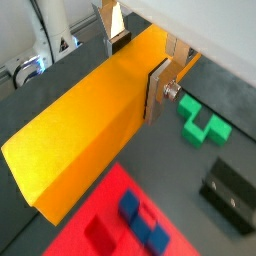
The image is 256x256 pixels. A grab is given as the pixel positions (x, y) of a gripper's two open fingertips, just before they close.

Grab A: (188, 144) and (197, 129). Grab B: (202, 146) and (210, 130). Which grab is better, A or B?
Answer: A

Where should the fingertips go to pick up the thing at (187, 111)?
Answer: [[201, 127], [230, 138]]

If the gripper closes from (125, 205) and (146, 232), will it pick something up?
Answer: No

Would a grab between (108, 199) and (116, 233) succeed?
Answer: No

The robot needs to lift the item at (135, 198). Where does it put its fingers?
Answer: [[119, 196], [138, 222]]

